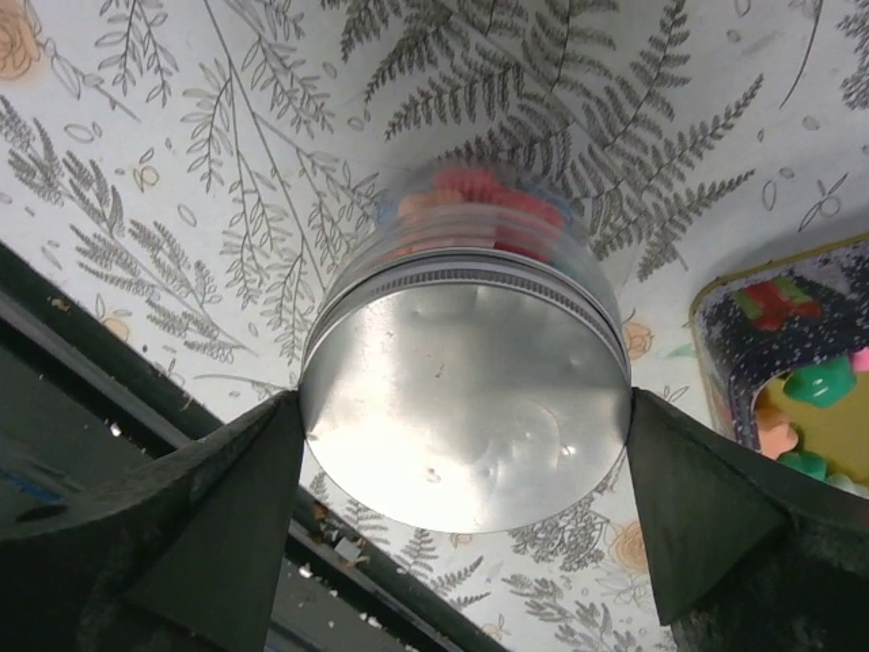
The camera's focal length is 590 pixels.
Input: How far back from the lens is the round silver lid, in mm? Number only.
Output: 132
Input: Planning a pinch grasp on the round silver lid: how wide is it, in mm? Number only.
Output: 76
